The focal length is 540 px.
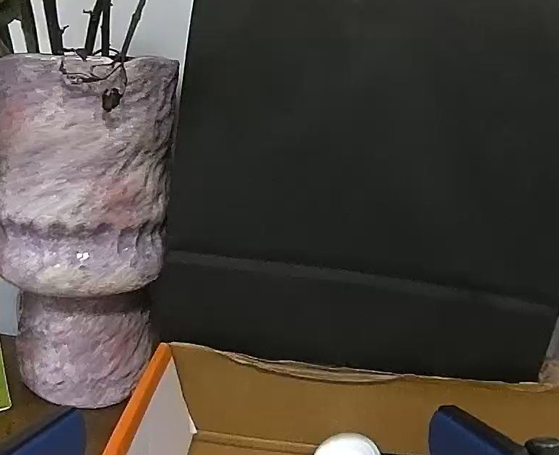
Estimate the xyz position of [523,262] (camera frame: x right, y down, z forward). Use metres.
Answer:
(0.148, 0.018, 0.302)

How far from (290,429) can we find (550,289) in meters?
0.19

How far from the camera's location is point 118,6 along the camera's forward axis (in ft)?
1.25

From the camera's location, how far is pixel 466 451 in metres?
0.11

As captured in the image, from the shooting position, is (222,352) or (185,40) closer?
(222,352)

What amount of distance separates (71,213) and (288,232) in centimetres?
12.5

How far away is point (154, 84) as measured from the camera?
0.30m

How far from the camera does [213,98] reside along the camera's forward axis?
0.965ft

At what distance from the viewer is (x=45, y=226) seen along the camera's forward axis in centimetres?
29.2

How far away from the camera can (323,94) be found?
29.2 centimetres

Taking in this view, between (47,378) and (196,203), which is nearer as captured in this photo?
(196,203)

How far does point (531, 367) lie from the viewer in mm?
319

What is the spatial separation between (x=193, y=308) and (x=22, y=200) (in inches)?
4.83

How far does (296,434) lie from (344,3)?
262 millimetres

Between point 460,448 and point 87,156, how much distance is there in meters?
0.25

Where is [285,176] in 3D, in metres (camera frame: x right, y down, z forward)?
(0.003, -0.029, 0.303)

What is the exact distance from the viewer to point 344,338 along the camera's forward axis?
1.054 feet

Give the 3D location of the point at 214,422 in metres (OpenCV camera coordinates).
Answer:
(-0.042, 0.124, 0.328)

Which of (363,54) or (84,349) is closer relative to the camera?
(363,54)

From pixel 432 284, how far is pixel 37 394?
0.916 feet

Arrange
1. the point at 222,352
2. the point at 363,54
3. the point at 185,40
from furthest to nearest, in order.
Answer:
the point at 185,40 > the point at 222,352 > the point at 363,54

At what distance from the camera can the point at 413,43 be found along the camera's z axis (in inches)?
11.12

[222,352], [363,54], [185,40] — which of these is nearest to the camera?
[363,54]
